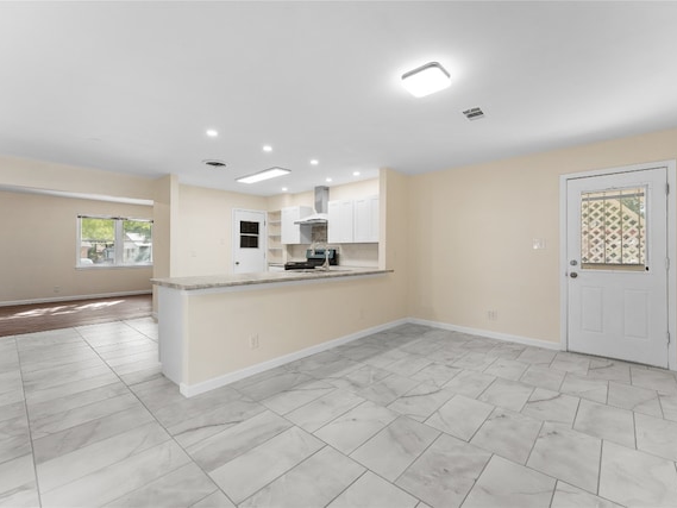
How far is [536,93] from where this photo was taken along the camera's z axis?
2571mm

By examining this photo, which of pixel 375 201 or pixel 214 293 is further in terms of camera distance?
pixel 375 201

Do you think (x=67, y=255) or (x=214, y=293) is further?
(x=67, y=255)

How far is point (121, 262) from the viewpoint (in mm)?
8667

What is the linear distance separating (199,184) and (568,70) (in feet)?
19.6

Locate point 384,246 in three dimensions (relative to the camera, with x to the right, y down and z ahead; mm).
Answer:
(735, -112, 4917)

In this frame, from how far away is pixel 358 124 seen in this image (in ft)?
10.7

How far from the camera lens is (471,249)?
4.70 metres

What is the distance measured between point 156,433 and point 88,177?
4.72 metres

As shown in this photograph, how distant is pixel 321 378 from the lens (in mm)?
3047

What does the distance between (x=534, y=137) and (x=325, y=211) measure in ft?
12.1

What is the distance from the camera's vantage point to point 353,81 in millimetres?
2418

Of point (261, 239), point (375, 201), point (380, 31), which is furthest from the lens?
point (261, 239)

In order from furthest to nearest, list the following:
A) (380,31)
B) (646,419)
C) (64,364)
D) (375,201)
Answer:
(375,201)
(64,364)
(646,419)
(380,31)

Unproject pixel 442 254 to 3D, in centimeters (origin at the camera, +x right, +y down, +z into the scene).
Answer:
(167, 0, 501)

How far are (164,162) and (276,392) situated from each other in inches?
149

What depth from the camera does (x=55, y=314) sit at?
239 inches

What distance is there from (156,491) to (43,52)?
279 cm

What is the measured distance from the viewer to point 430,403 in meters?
2.54

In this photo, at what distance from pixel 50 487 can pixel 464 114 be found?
3990mm

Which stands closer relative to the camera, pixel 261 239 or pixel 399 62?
pixel 399 62

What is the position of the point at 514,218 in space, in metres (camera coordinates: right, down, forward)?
(2.44, -0.49, 4.29)

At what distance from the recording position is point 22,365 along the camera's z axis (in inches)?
134
